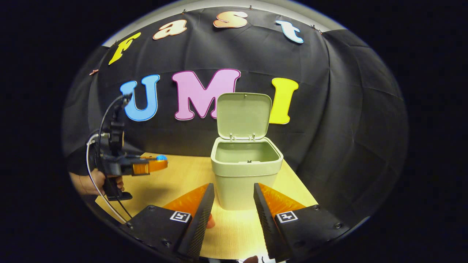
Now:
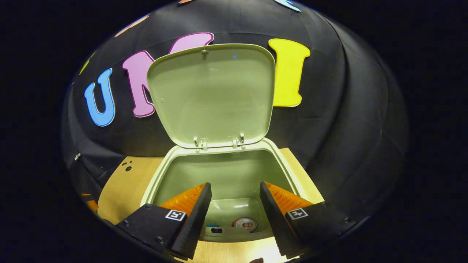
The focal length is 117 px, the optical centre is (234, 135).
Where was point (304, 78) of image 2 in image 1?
[292, 105]
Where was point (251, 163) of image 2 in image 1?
[256, 152]
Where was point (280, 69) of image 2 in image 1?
[277, 100]
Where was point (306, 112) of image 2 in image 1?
[293, 128]
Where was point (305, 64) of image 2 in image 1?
[294, 94]
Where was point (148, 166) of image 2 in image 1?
[169, 161]
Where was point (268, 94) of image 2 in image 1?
[267, 116]
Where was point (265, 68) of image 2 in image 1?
[267, 105]
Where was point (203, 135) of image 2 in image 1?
[235, 132]
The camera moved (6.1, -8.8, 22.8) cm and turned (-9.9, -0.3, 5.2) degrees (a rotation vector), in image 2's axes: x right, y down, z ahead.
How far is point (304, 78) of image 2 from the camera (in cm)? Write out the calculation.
Match in image 1: (292, 105)
Lens distortion: too large to triangulate
Estimated depth ≈ 31.7 cm
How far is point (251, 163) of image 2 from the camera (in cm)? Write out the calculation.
Match in image 1: (256, 152)
Lens distortion: small
Without the rotation = (256, 152) rotated by (9.9, 0.3, -5.2) degrees = (257, 130)
Shift in y = 130 - 163 = -33 px
Pixels from centre = 130 - 135 = -5 px
Depth = (focal length · move down - pixels from centre · move ahead) / shift = (117 · (-8.8) - (-5) · 22.8) / (-33) = (-1029.6 - (-114)) / (-33) = -915.6 / (-33) = 27.7 cm
